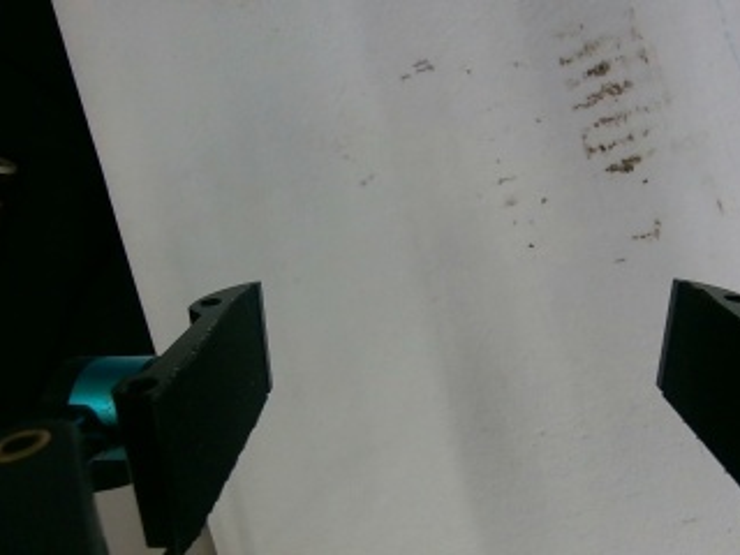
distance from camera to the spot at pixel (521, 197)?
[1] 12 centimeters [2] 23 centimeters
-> 2
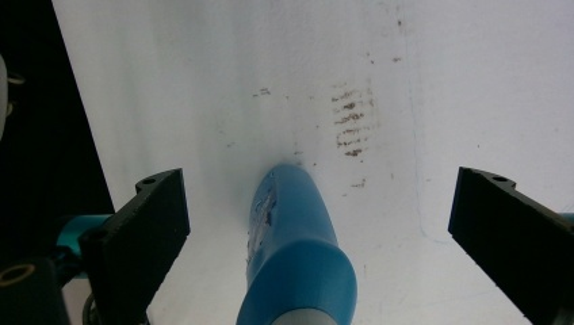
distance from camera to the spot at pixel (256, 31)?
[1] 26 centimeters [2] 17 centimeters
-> 1
